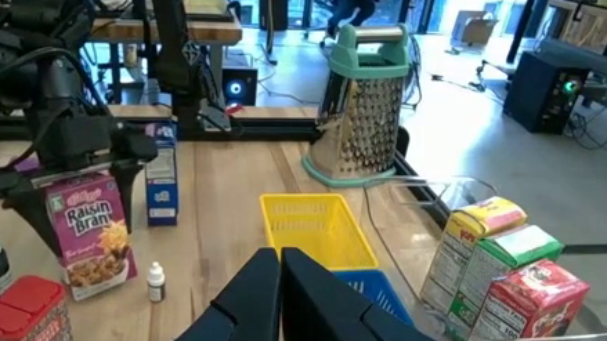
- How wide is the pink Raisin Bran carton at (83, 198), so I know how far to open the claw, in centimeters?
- approximately 6.9 centimeters
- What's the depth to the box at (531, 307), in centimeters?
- approximately 34.2 centimeters
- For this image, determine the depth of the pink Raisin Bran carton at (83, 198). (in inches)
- approximately 17.8 inches
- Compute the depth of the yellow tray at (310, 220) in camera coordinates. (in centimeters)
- approximately 60.4 centimeters
